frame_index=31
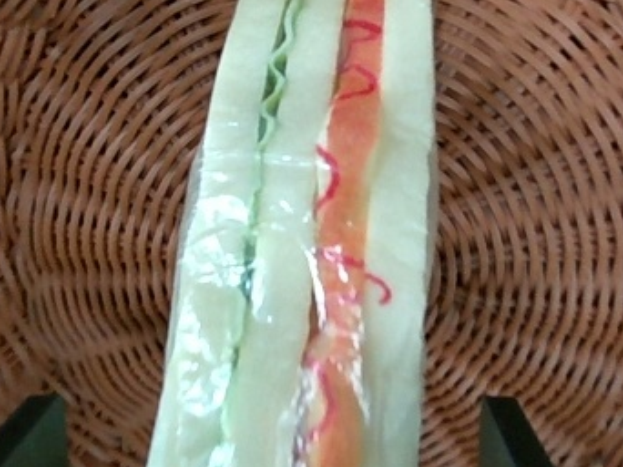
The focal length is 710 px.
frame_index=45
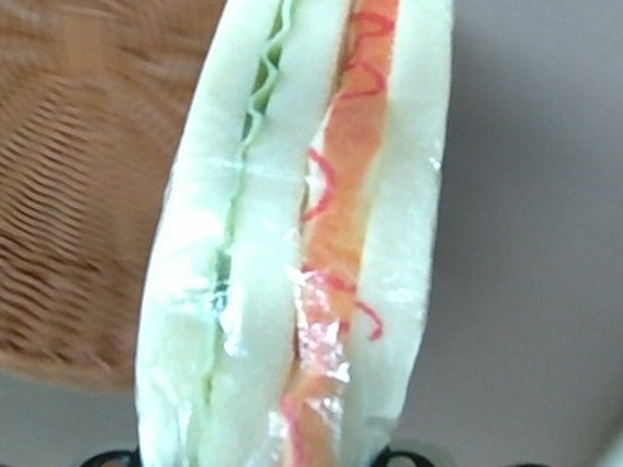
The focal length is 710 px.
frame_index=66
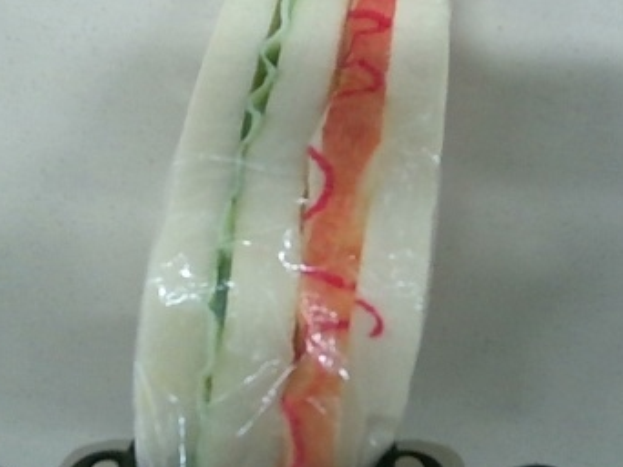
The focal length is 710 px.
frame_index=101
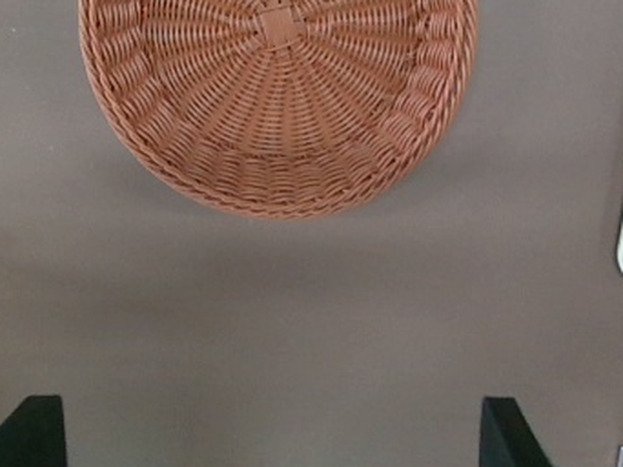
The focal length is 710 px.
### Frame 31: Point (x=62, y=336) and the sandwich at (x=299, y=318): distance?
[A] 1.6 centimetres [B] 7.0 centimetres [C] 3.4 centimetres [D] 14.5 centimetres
[D] 14.5 centimetres

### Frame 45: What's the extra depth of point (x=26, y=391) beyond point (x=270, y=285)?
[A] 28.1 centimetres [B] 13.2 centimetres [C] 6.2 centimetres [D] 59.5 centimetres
[A] 28.1 centimetres

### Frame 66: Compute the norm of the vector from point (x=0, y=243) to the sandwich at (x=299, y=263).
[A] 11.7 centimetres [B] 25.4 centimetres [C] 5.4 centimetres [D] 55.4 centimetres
[A] 11.7 centimetres

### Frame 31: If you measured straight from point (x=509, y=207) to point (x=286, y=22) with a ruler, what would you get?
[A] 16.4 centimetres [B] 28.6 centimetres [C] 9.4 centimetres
[C] 9.4 centimetres

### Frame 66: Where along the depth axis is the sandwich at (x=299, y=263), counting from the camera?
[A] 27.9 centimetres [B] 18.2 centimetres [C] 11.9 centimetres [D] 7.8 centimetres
[C] 11.9 centimetres

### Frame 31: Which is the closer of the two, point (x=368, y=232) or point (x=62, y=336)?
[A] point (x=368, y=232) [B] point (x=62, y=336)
[A] point (x=368, y=232)

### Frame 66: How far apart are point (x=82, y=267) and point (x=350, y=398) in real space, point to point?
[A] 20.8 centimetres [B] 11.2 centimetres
[B] 11.2 centimetres

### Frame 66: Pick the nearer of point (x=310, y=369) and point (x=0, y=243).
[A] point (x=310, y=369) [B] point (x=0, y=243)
[A] point (x=310, y=369)

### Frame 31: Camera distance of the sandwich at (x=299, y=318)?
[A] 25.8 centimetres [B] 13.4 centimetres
[B] 13.4 centimetres

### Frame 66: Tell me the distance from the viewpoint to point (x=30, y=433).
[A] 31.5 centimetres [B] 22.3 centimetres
[B] 22.3 centimetres

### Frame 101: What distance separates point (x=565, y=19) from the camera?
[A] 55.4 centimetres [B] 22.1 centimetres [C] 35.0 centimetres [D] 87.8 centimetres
[A] 55.4 centimetres

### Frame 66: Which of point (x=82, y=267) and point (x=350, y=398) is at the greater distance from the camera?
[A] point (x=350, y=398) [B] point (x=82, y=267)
[B] point (x=82, y=267)

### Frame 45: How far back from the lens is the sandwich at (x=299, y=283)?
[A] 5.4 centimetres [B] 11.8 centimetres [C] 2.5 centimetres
[B] 11.8 centimetres

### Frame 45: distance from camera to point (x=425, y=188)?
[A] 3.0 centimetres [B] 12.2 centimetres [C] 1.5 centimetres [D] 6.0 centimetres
[B] 12.2 centimetres

